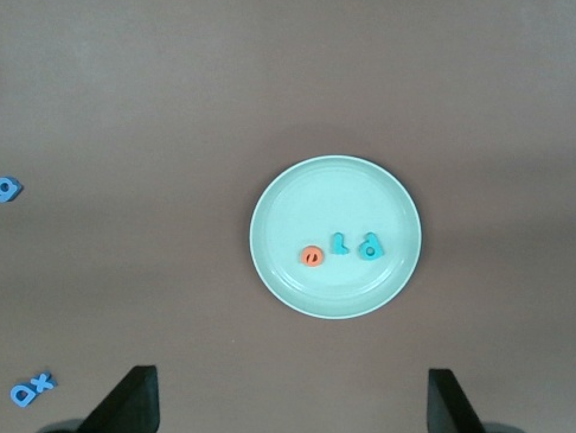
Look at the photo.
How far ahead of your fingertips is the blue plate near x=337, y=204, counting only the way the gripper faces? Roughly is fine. approx. 38 cm
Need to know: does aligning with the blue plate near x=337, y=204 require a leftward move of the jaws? no
